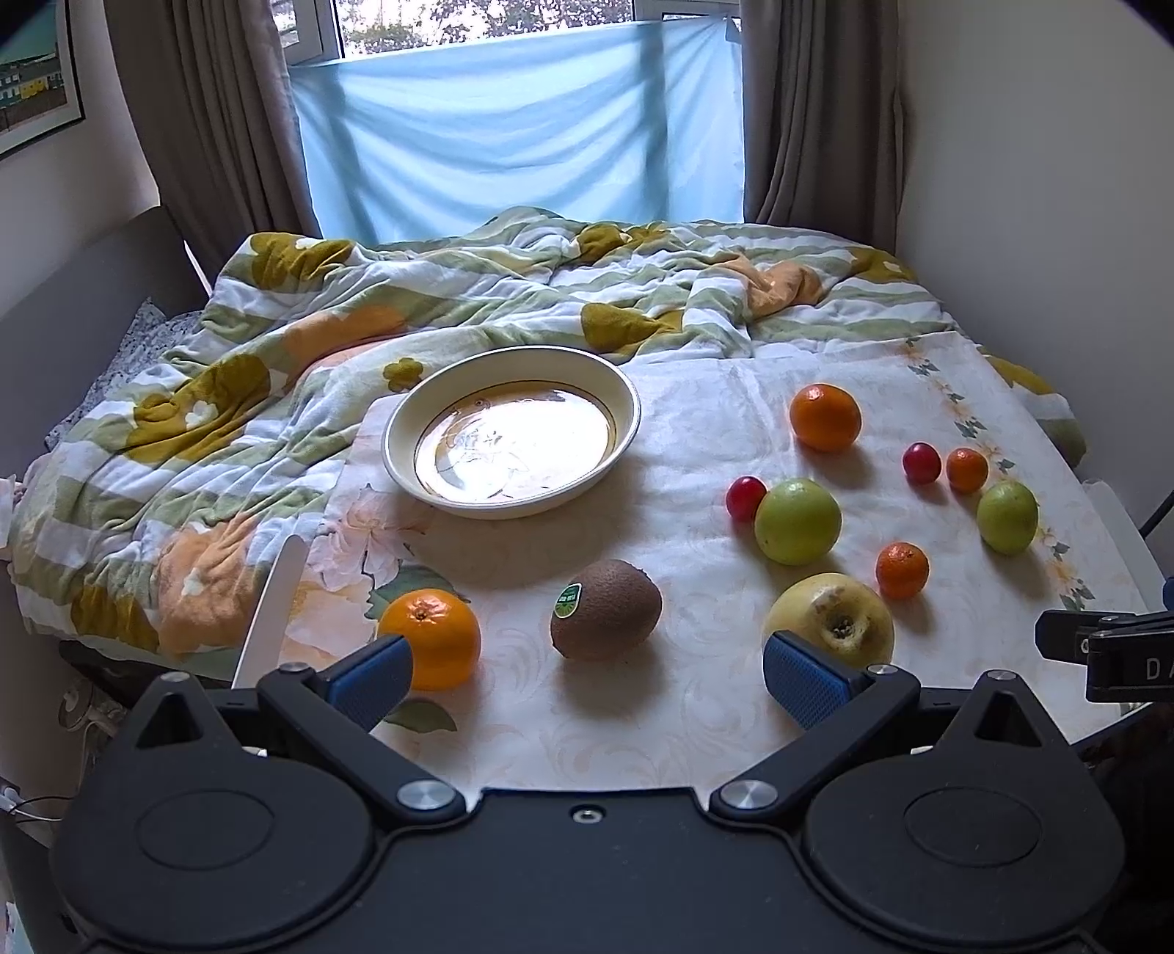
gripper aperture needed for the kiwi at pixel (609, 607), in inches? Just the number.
2.4
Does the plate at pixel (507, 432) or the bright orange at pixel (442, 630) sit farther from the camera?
plate
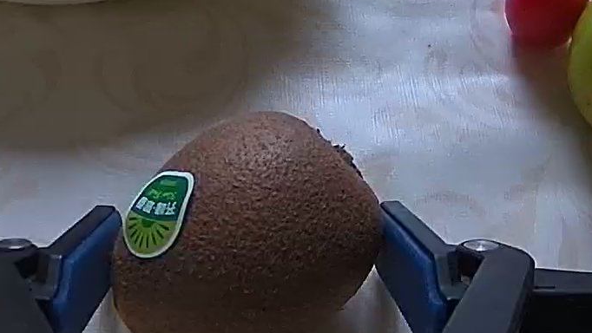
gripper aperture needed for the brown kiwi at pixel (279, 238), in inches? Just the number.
2.3
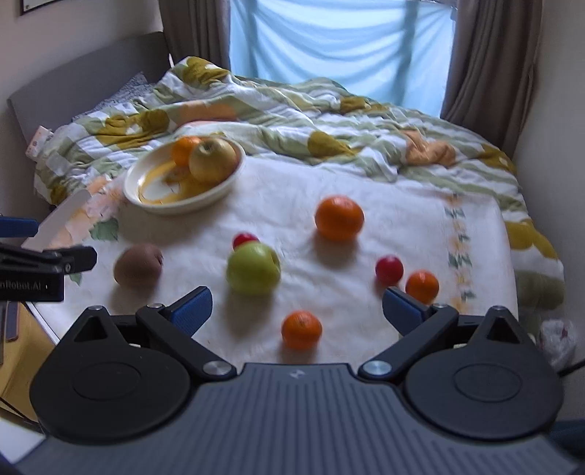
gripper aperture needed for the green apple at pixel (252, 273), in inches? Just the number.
2.0
